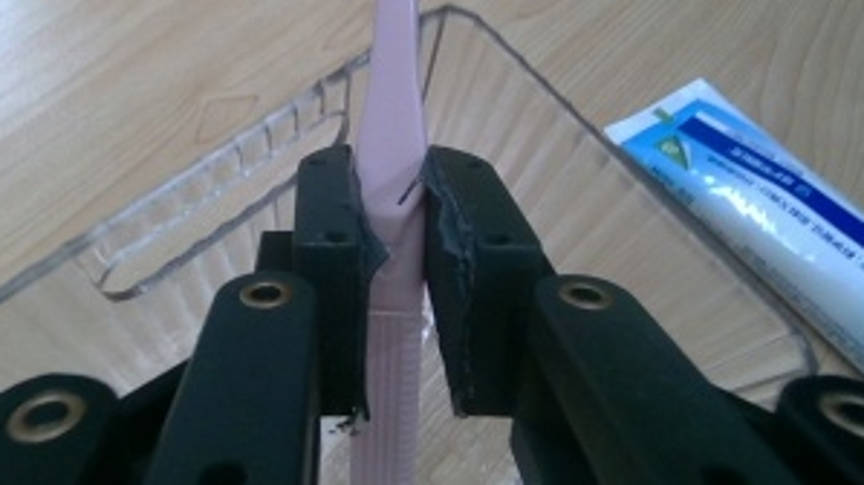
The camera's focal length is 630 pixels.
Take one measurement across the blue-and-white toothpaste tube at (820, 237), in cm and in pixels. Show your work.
Real size: about 3.9 cm
Edges: (777, 290), (849, 203)
Size in the image = sqrt((849 - 777)^2 + (290 - 203)^2) = 113 px
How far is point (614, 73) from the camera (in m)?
0.271
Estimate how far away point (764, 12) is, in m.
0.298
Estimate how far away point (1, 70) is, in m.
0.246
